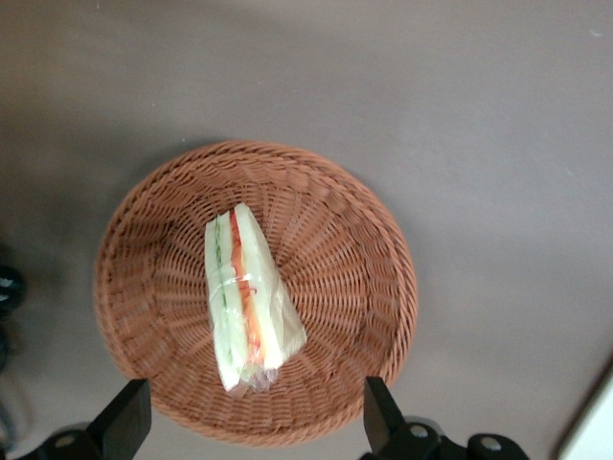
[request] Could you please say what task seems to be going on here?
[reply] The gripper seems to be either picking up the wrapped food or placing it in the basket.
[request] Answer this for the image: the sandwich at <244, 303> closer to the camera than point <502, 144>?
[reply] Yes.
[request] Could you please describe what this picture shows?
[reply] A wrapped sandwich lies in a round, brown woven basket on a plain grey surface, with two black gripper fingers at the bottom edge of the view.
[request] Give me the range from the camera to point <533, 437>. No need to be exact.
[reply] Roughly 42 centimeters.
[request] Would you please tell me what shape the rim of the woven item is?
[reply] Its rim is round.
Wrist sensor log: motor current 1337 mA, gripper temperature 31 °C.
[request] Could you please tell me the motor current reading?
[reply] 1337 mA
